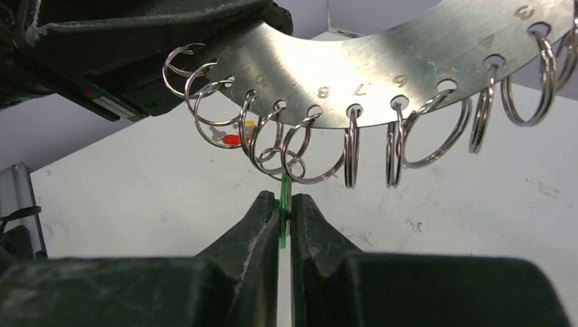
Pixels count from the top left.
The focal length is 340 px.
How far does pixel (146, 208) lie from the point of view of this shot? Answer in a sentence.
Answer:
Its depth is about 46 centimetres.
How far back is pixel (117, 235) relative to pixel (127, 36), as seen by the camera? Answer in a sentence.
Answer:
The gap is 32 centimetres.
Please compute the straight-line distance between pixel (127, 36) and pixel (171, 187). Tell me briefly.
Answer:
Roughly 40 centimetres.
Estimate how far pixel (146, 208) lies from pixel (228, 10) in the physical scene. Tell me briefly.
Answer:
Just about 41 centimetres.
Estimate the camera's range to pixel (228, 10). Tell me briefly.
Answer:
Approximately 11 centimetres.
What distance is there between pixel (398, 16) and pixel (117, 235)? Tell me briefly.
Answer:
67 centimetres or so.
